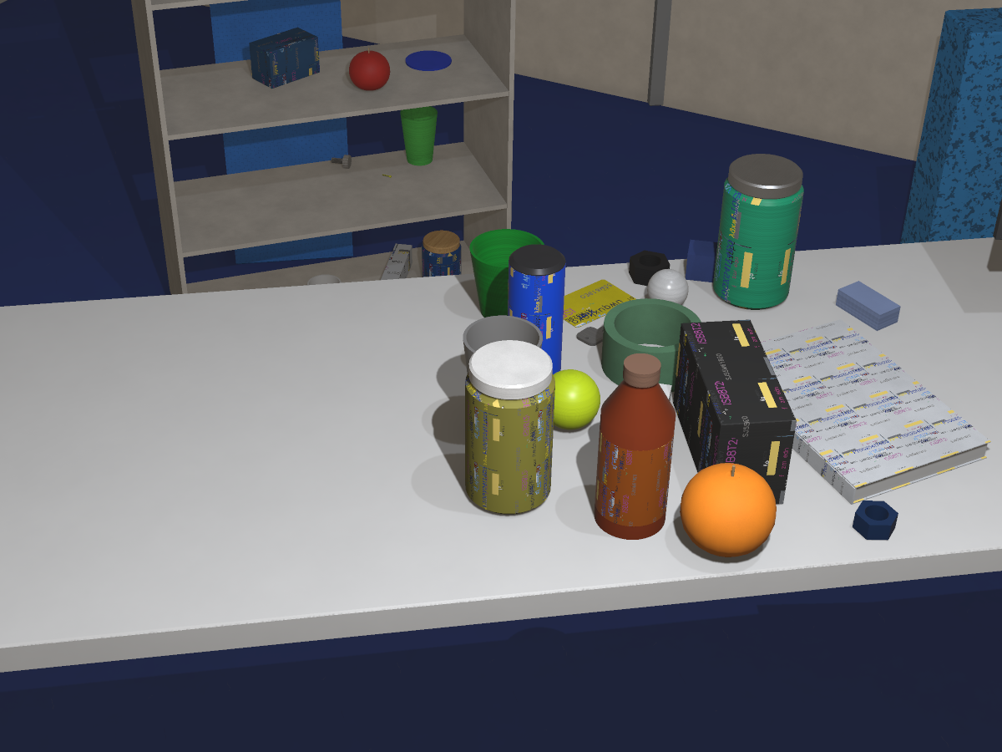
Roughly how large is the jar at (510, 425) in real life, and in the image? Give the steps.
Actual span ~ 15.0 cm
Edge pixels: (510, 340), (510, 514)
Span in pixels = 514 - 340 = 174 px
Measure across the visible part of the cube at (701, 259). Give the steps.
Actual span ~ 4.3 cm
Edge pixels: (699, 281), (703, 241)
Span in pixels = sqrt((703 - 699)**2 + (281 - 241)**2) = 40 px
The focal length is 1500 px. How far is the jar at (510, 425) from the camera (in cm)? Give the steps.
Distance = focal length * actual span / span in pixels = 1500 * 15.0 / 174 = 129.3 cm
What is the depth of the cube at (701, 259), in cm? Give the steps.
Distance = focal length * actual span / span in pixels = 1500 * 4.3 / 40 = 161.2 cm
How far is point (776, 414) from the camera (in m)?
1.270
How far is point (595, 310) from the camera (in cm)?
156.9
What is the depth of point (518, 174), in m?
3.756
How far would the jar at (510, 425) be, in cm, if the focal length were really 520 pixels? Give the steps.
Distance = focal length * actual span / span in pixels = 520 * 15.0 / 174 = 44.8 cm
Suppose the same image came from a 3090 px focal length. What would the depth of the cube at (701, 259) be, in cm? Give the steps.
Distance = focal length * actual span / span in pixels = 3090 * 4.3 / 40 = 332.2 cm
